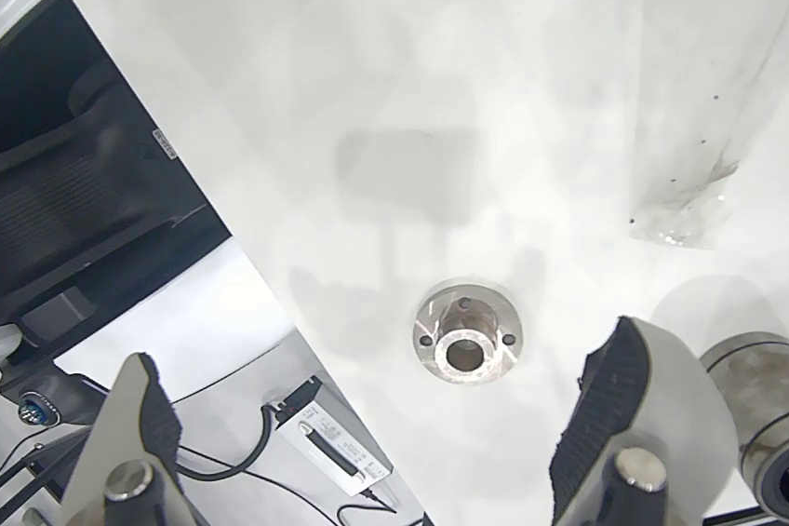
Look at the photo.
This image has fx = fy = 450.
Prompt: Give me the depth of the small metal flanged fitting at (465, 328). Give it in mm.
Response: Close to 214mm.

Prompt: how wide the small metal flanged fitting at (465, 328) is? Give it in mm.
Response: Close to 57mm.

